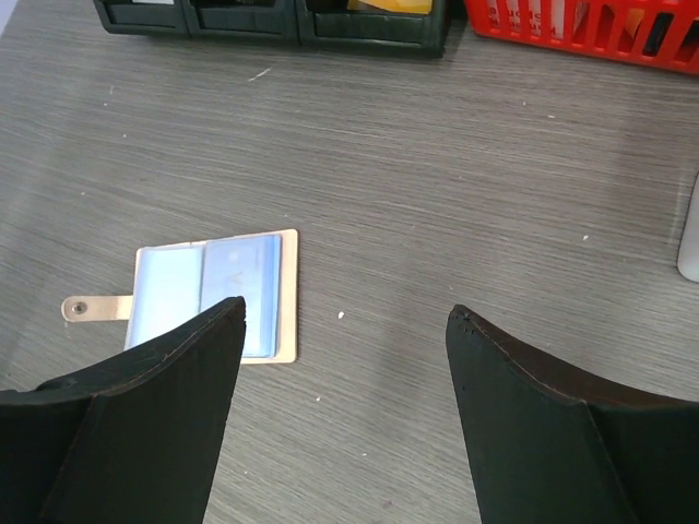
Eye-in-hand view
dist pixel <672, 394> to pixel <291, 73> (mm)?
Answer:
369 mm.
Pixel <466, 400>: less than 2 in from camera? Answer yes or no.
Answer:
No.
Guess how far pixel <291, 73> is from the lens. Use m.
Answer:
0.384 m.
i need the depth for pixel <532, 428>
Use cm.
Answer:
7.9 cm.
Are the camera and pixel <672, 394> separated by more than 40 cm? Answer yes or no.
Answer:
No.
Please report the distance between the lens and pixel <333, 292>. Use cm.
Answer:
32.1 cm.
